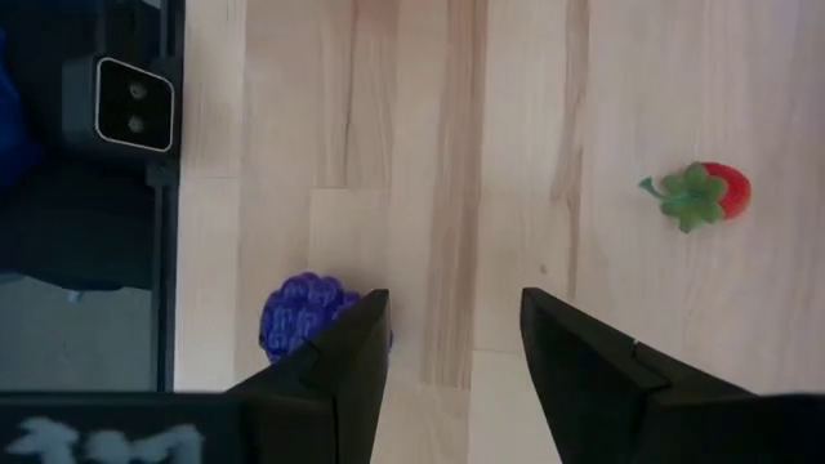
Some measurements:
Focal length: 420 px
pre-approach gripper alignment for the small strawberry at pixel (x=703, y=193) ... 0.107 m right, 0.013 m up.
